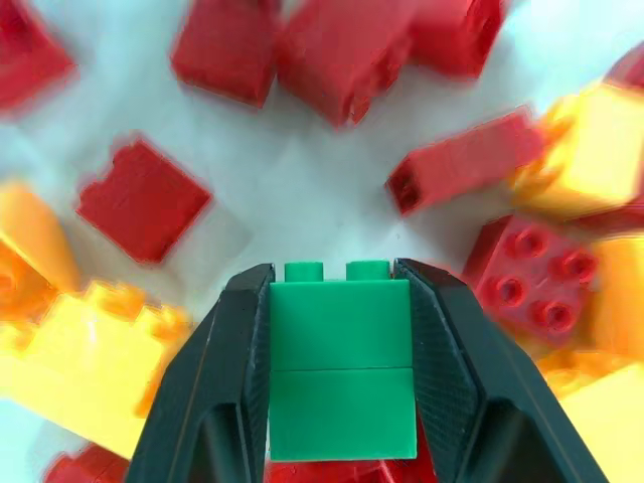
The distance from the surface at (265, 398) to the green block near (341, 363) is 1.9 centimetres.
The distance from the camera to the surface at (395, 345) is 8.8 centimetres.
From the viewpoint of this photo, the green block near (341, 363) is 8.7 centimetres away.
